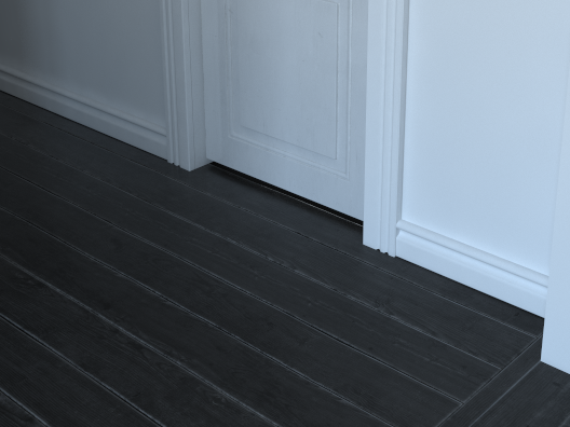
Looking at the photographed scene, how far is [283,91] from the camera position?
3.08m

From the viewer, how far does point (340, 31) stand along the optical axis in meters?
2.83

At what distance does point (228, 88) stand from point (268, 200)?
0.41m

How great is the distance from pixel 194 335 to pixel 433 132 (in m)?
0.85

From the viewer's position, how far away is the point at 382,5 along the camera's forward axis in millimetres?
2571

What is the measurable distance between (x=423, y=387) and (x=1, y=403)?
3.24 ft

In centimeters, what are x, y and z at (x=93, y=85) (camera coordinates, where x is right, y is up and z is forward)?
(-75, 50, 374)

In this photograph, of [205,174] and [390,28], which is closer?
[390,28]

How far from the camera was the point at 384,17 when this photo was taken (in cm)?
259

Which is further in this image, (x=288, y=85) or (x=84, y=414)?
(x=288, y=85)

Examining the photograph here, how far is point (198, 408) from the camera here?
90.1 inches

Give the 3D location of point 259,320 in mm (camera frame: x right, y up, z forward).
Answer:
(-66, -281, 2599)

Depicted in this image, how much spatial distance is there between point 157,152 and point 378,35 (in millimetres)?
1220

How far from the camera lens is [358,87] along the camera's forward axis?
2849mm

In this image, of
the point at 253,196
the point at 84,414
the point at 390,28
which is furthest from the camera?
the point at 253,196

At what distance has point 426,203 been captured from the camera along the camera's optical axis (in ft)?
9.04

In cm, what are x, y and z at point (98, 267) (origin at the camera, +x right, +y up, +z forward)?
(-54, -15, 286)

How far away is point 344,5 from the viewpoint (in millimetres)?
2782

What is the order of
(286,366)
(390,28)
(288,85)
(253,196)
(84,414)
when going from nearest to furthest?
(84,414) < (286,366) < (390,28) < (288,85) < (253,196)

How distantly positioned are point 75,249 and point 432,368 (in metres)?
1.17

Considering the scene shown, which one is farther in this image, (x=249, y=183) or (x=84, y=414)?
(x=249, y=183)

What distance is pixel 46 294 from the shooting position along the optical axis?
273 cm

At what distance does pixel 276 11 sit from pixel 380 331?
108 centimetres
